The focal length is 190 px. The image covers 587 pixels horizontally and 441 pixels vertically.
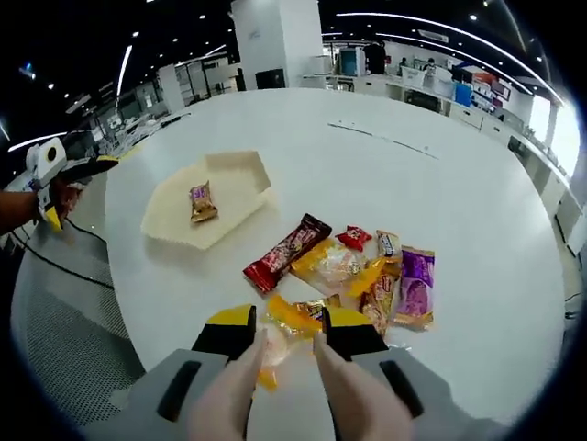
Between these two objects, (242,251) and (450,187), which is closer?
(242,251)

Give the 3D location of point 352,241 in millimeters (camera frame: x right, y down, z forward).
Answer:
(61, 18, 184)

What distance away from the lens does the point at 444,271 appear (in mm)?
155

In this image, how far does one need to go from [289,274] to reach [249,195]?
13.6 cm

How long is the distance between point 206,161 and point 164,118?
1380 mm

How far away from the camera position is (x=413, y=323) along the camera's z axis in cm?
12.3

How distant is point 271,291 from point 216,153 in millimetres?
268

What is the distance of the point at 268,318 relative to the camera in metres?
0.140

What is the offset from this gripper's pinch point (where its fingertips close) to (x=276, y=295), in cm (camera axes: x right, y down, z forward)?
(-2.3, 0.6, 2.8)

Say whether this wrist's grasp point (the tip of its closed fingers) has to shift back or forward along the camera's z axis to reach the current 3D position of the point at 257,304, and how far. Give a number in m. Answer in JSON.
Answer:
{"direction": "forward", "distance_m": 0.037}

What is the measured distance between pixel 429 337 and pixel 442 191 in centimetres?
23.1

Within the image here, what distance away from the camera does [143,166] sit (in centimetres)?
46.9

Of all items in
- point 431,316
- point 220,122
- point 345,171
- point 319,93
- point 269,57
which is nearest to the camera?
point 431,316

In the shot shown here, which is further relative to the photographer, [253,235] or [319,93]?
[319,93]

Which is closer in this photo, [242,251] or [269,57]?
[242,251]

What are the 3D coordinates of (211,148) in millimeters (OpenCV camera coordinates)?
(-201, -187, 436)

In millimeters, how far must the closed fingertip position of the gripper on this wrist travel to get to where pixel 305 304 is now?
28

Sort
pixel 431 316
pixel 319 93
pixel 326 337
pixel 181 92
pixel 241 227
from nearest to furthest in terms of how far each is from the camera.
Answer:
pixel 326 337 → pixel 431 316 → pixel 241 227 → pixel 319 93 → pixel 181 92

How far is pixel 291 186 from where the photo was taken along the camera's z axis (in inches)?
11.01

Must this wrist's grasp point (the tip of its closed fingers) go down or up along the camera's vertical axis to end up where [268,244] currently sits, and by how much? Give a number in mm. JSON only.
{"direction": "up", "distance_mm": 31}

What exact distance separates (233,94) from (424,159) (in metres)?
1.481

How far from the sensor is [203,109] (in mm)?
958

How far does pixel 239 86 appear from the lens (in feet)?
9.424

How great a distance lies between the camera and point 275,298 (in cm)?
15.3

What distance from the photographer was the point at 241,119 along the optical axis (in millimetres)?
588

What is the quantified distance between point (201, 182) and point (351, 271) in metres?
0.289

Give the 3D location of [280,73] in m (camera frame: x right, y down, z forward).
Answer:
(-0.151, -2.138, 2.169)
